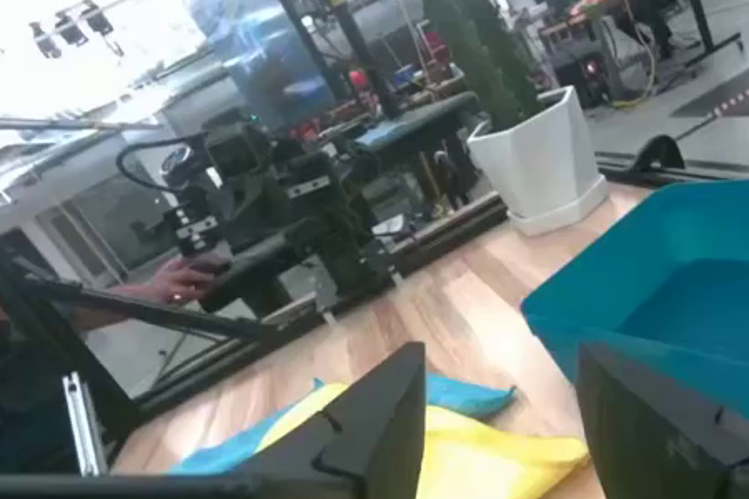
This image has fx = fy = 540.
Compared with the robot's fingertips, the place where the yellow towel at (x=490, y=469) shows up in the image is lower.
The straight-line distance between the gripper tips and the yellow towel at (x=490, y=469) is 24.3 cm.
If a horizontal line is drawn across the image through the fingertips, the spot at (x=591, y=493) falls below it.
